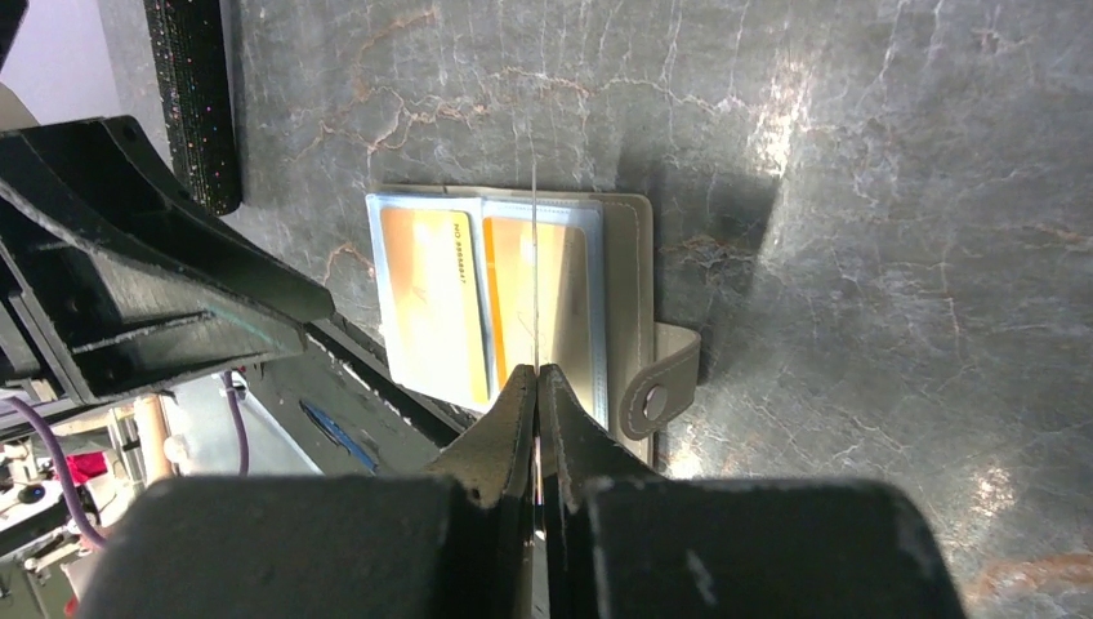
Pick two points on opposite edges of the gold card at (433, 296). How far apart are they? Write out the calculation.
Physical span ≈ 8.7 cm
Endpoints: (424, 211), (446, 399)
Apparent span = √((446 − 424)² + (399 − 211)²) = 189 px
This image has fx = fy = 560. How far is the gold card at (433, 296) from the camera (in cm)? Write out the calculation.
Distance from the camera = focal length × physical span / apparent span = 560 × 8.7 / 189 = 25.8 cm
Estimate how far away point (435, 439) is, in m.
0.31
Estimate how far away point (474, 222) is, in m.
0.22
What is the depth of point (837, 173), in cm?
13.5
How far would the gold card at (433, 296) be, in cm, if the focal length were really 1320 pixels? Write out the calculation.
Distance from the camera = focal length × physical span / apparent span = 1320 × 8.7 / 189 = 60.8 cm
